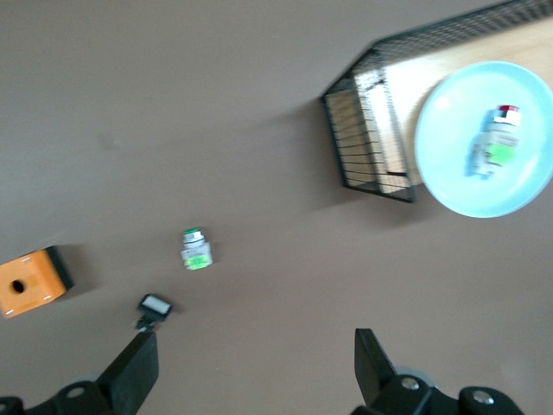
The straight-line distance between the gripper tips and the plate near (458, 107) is 37.8 cm.
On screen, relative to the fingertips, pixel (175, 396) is lower.
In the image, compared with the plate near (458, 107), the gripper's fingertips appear lower.
